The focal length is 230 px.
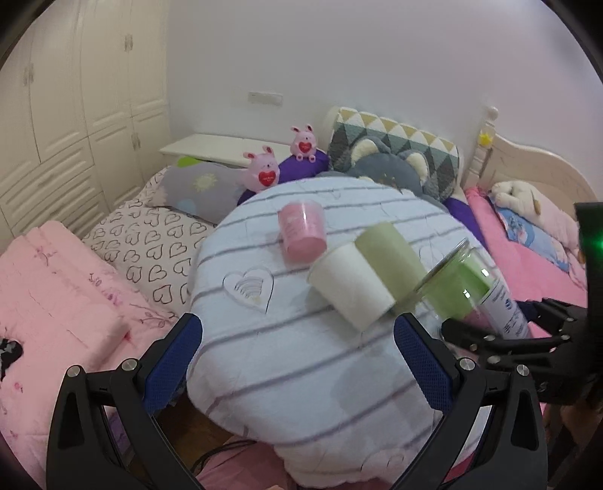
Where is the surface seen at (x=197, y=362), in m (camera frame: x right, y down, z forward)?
(-0.111, 0.128, 0.222)

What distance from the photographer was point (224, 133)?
59.27 inches

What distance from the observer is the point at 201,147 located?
4.347 feet

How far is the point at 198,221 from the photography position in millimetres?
1029

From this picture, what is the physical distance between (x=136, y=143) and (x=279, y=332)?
6.185 ft

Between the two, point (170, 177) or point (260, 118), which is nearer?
point (170, 177)

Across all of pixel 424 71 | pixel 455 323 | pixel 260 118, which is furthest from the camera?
pixel 260 118

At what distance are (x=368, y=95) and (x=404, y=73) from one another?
0.805 ft

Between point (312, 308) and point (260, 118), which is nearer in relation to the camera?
point (312, 308)

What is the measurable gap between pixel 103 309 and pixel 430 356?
0.640m

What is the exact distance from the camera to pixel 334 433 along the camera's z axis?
163 millimetres

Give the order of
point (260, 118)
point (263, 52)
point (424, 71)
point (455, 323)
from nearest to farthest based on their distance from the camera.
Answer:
point (455, 323), point (424, 71), point (263, 52), point (260, 118)

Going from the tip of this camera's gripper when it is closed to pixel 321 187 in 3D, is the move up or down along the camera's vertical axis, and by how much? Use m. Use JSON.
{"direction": "up", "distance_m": 0.165}

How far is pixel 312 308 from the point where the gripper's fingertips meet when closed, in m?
0.141

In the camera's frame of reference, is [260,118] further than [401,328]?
Yes

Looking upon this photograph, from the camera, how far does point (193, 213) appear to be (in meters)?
1.056

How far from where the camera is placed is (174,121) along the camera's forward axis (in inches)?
61.81

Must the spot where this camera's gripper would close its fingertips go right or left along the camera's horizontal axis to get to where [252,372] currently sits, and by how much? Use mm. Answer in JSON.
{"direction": "left", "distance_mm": 43}

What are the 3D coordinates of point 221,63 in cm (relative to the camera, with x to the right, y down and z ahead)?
(-50.6, -125.3, 114.2)

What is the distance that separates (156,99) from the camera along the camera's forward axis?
4.356ft

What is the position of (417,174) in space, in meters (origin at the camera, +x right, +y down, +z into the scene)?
(0.537, -0.325, 0.893)

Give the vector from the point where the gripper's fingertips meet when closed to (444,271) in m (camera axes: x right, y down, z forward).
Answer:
(0.111, -0.017, 0.018)

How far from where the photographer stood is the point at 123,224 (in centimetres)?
97.5

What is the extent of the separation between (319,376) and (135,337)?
1.671 ft

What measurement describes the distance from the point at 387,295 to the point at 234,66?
1.618m

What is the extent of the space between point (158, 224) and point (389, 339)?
1115 mm

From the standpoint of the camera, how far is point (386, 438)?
15.5 centimetres
